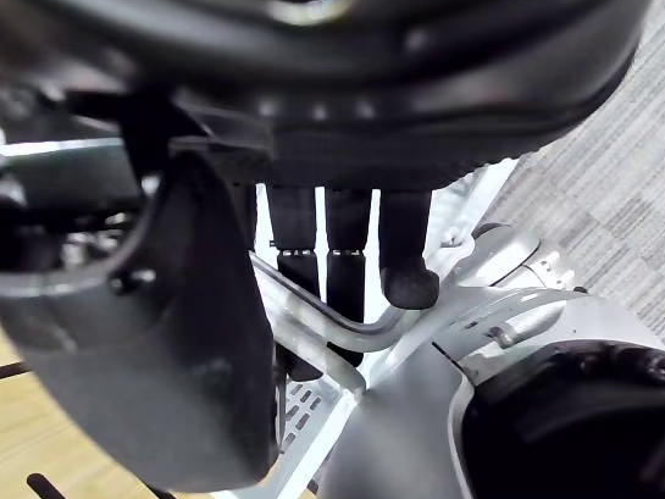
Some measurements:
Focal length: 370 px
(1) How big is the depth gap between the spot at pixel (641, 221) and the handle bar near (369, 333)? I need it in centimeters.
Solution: 40.7 centimetres
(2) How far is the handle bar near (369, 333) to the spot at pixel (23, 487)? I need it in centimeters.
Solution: 35.6 centimetres
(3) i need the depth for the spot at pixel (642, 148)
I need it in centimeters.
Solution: 51.1 centimetres
